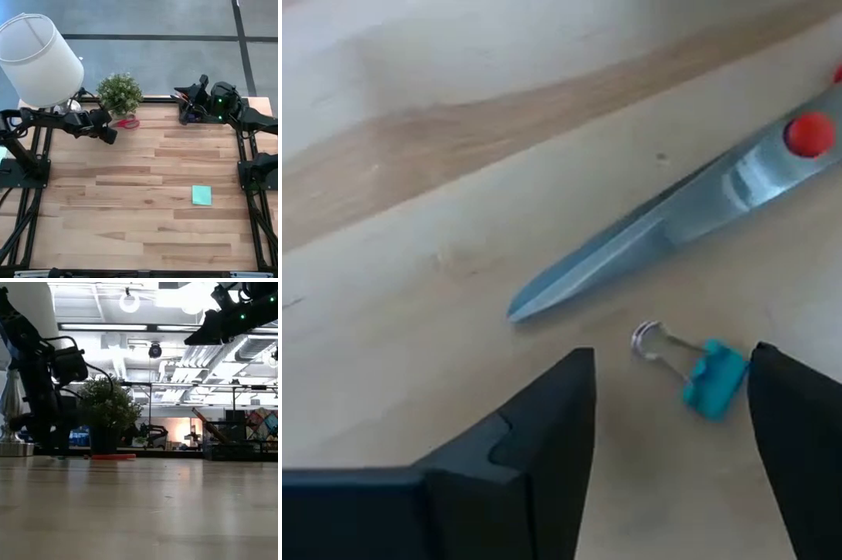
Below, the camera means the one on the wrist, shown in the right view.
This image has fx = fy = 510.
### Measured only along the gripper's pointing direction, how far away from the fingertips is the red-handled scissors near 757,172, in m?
~0.023 meters

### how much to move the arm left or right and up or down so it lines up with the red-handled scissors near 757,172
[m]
right by 0.019 meters / up by 0.040 meters

